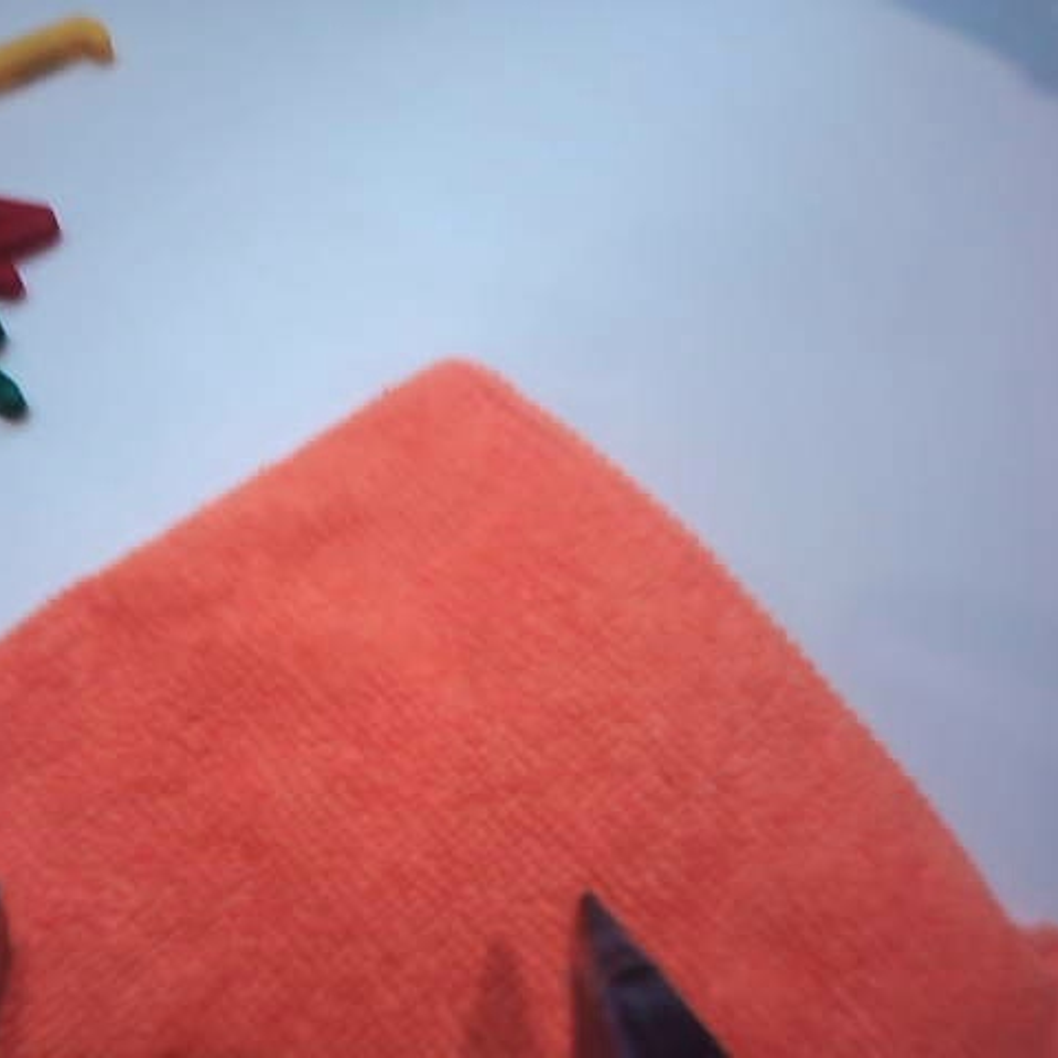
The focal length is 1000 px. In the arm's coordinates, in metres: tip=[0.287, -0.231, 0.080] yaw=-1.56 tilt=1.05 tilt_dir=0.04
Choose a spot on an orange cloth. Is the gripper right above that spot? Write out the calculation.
Orange cloth: pixel (292, 787)
Spot straight below the gripper: (317, 984)
Error right in the image ≈ -0.005 m
Error up in the image ≈ 0.024 m
Image right, in the arm's axes = (cos(yaw), sin(yaw)) = (cos(-1.56), sin(-1.56)) = (0.011, -1.000)
Image up, in the arm's axes = (-sin(yaw), cos(yaw)) = (1.000, 0.011)
Move = error right × image right + error up × image up = -0.005 × (0.011, -1.000) + 0.024 × (1.000, 0.011) = (0.024, 0.005) m
Goal = tip + move = (0.287, -0.231) + (0.024, 0.005) = (0.311, -0.226) m
Length of the move = √(0.024² + 0.005²) = 0.025 m
Lined up (within 0.02 m)? 0.025 ≥ 0.02, so no
